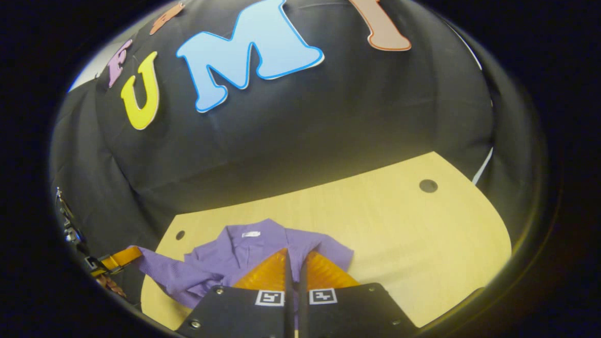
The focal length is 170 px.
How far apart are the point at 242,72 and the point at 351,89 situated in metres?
0.251

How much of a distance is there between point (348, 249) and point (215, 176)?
43.8 cm

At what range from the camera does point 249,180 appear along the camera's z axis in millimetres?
474

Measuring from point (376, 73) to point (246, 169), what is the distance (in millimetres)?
447

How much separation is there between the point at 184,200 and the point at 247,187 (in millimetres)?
322

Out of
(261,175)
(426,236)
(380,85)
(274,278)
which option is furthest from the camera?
(261,175)

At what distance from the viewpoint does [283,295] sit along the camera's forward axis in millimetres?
62

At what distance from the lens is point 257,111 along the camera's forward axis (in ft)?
1.160

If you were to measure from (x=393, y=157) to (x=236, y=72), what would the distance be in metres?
0.490

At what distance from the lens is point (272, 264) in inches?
4.13

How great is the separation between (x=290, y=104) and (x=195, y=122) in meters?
0.270

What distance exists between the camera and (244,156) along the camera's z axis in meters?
0.427

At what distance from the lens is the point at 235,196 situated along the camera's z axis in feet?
1.685

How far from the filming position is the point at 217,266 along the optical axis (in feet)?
0.976

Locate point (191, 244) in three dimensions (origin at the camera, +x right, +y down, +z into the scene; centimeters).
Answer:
(-36.6, 28.5, 40.7)

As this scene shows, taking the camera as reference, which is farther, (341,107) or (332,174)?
(332,174)

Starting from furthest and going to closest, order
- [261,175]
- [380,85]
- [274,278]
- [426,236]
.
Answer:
[261,175] → [380,85] → [426,236] → [274,278]

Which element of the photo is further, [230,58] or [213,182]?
[213,182]

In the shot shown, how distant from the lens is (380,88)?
31.9 centimetres

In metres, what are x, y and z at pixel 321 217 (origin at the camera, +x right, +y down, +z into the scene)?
(0.052, 0.134, 0.386)

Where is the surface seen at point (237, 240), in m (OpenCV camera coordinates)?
(-0.166, 0.215, 0.378)

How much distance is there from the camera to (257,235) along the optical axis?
1.232 ft
